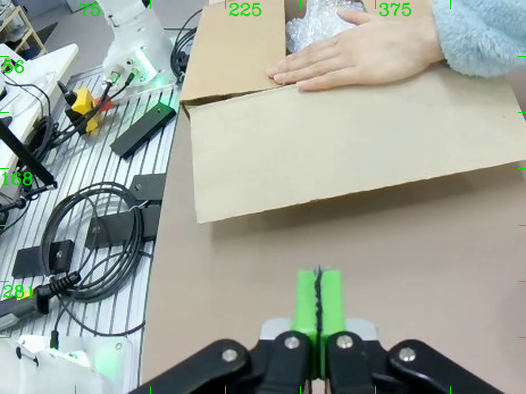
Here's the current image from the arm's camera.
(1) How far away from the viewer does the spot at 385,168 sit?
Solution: approx. 345 mm
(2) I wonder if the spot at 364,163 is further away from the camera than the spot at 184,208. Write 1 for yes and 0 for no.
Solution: 0
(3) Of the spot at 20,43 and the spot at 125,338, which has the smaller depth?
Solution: the spot at 125,338
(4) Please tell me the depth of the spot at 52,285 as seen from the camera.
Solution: approx. 607 mm
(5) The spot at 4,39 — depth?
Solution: approx. 2713 mm
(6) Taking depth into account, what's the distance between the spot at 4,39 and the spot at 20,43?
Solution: approx. 184 mm
